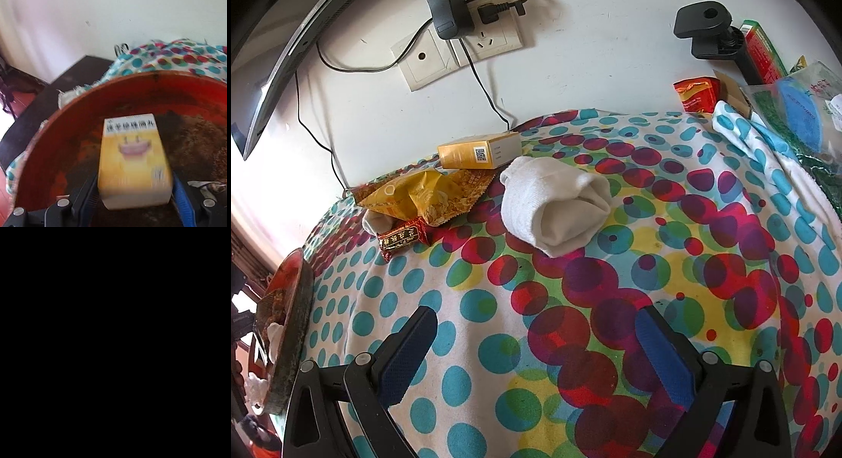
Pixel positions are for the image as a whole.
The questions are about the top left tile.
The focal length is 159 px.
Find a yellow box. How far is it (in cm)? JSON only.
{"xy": [134, 160], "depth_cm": 10.6}
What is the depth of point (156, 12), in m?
0.31
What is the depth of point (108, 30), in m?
0.43
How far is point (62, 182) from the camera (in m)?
0.15
